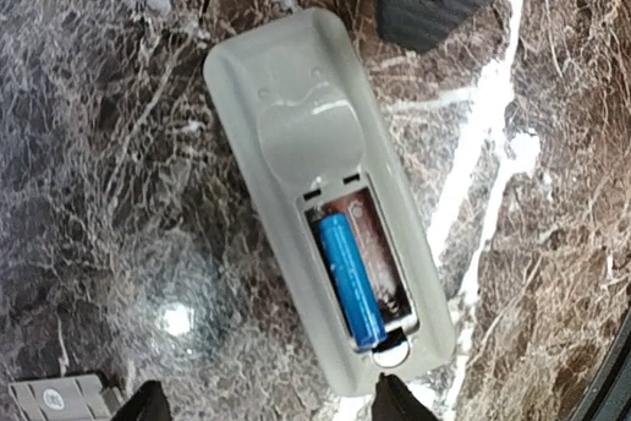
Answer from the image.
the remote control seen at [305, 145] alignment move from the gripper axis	right 10 mm, up 45 mm
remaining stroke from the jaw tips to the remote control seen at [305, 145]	55 mm
